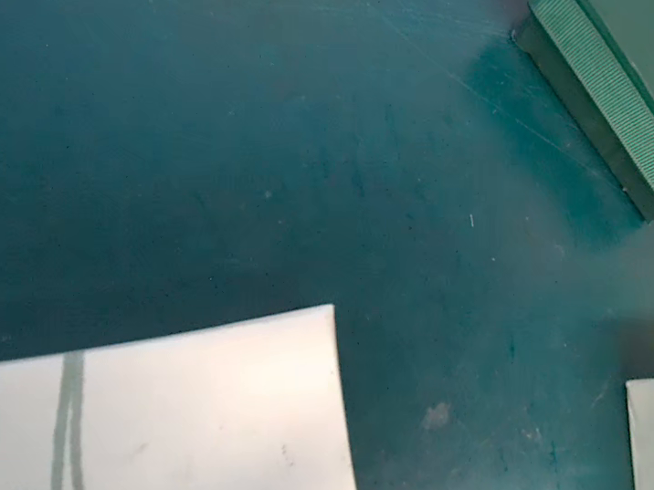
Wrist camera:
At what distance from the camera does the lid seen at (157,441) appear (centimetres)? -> 13.5 cm
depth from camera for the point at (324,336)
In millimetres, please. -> 147 mm
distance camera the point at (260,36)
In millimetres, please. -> 177 mm
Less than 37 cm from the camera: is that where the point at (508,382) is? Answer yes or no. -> yes
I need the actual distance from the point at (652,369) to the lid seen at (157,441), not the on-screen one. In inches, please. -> 5.8 in
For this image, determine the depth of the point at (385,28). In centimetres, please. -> 18.5 cm
